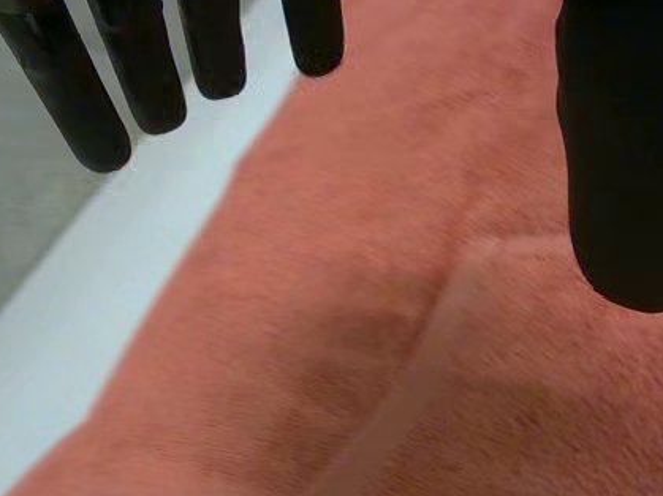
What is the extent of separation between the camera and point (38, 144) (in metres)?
0.602

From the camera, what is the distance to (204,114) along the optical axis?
1.874ft

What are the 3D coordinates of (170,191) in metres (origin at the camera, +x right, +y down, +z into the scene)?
(-0.129, -0.045, 0.494)

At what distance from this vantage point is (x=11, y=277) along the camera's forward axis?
59.2 centimetres

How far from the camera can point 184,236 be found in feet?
1.383

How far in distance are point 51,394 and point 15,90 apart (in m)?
0.335

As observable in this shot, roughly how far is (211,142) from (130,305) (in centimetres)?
16.7

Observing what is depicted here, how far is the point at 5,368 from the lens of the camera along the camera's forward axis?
0.477m

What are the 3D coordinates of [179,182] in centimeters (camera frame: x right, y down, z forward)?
(-12.1, -5.2, 49.4)

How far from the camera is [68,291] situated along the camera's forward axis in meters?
0.497

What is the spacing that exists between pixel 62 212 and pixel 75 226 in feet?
0.082

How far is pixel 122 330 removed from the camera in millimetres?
388

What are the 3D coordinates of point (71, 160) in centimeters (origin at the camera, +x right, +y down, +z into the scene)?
(-26.3, -8.9, 62.2)

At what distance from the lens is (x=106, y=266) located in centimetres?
47.9

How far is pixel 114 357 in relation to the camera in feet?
1.216

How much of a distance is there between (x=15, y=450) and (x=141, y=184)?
0.261 m
